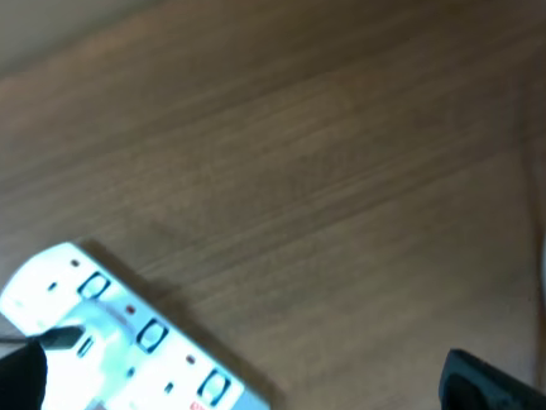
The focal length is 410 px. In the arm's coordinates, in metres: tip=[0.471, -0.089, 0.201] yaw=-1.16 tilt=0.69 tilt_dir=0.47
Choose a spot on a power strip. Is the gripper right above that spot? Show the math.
Power strip: at (137, 370)
Going straight down, the gripper lands at: (258, 341)
Error right in the picture ≈ -0.080 m
Error up in the picture ≈ -0.019 m
Picture right, in the arm's axes = (cos(yaw), sin(yaw)) = (cos(-1.16), sin(-1.16)) = (0.399, -0.917)
Picture up, in the arm's axes = (-sin(yaw), cos(yaw)) = (0.917, 0.399)
Move = error right × picture right + error up × picture up = -0.080 × (0.399, -0.917) + (-0.019) × (0.917, 0.399) = (-0.049, 0.066) m
Target = tip + move = (0.471, -0.089) + (-0.049, 0.066) = (0.422, -0.023) m
Length of the move = √((-0.049)² + 0.066²) = 0.082 m
Lined up (within 0.02 m)? 0.082 ≥ 0.02, so no
